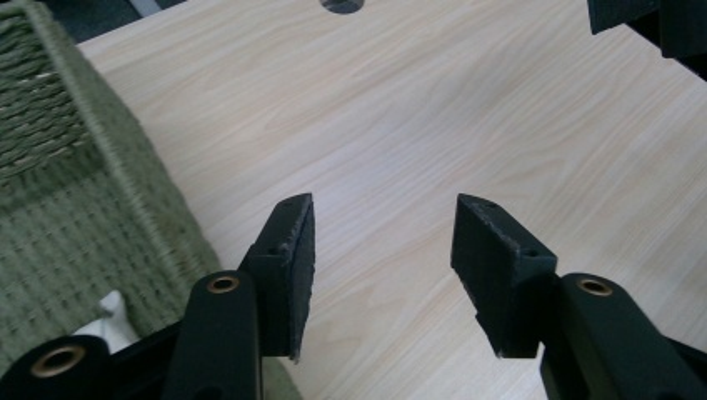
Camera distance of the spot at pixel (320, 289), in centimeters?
The camera is 25.9 cm from the spot at pixel (320, 289).
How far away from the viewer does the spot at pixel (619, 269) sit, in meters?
0.286 m or so.
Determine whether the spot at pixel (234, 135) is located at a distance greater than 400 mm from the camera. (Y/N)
N.
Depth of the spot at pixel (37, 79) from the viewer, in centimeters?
Its depth is about 22.6 cm.
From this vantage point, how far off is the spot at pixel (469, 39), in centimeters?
Its depth is about 37.7 cm.
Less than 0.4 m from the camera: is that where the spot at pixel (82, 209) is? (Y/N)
Y.
